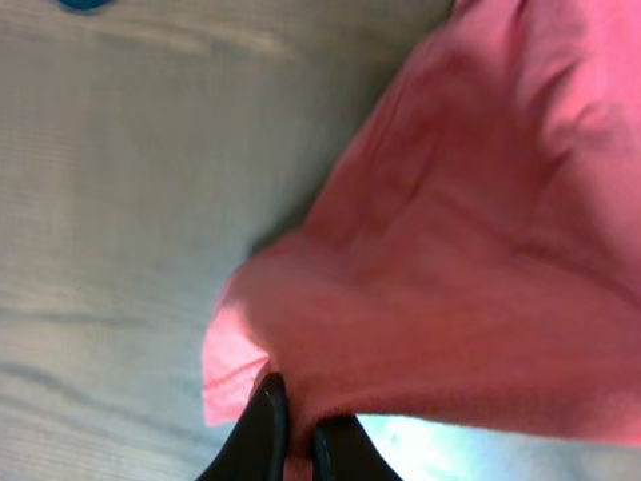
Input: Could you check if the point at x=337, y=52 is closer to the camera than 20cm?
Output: no
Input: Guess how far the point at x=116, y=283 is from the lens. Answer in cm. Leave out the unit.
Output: 28.8
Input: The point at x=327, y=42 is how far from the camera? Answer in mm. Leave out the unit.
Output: 264
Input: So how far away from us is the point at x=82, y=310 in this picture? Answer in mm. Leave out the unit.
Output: 291
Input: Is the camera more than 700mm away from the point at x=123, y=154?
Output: no
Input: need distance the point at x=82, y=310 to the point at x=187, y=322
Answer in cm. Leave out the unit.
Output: 7.8
